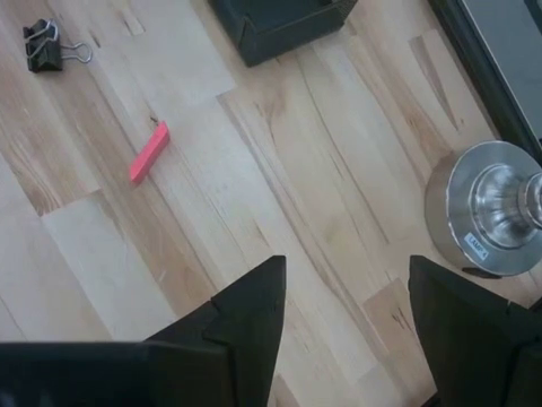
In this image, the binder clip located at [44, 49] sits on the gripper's left.
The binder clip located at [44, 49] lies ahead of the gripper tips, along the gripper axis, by 19 centimetres.
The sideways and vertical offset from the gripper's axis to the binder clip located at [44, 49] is 20 centimetres to the left and 7 centimetres up.
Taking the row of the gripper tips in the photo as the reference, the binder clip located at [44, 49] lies above it.
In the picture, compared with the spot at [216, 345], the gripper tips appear higher.
